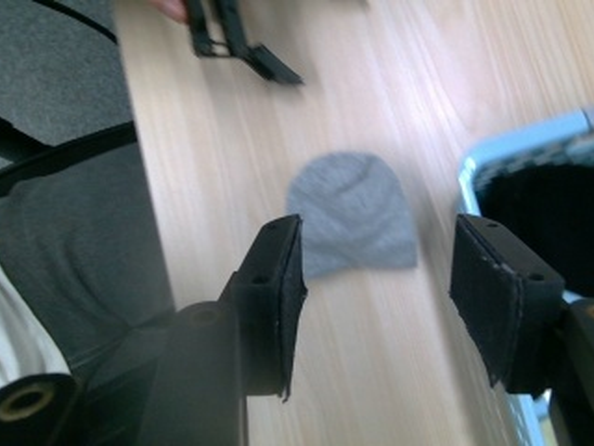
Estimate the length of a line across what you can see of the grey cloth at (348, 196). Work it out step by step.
True span ≈ 7.3 cm
Opposite edges: (344, 154), (357, 266)
Span in pixels = √((357 − 344)² + (266 − 154)²) = 113 px
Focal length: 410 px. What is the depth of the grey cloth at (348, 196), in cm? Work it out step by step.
Depth = focal length × true span ÷ span in pixels = 410 × 7.3 ÷ 113 = 26.5 cm
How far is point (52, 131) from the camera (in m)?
1.039
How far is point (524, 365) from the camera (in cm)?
7.4
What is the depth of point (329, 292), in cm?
27.9
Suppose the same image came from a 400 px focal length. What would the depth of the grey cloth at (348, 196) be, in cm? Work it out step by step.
Depth = focal length × true span ÷ span in pixels = 400 × 7.3 ÷ 113 = 25.8 cm
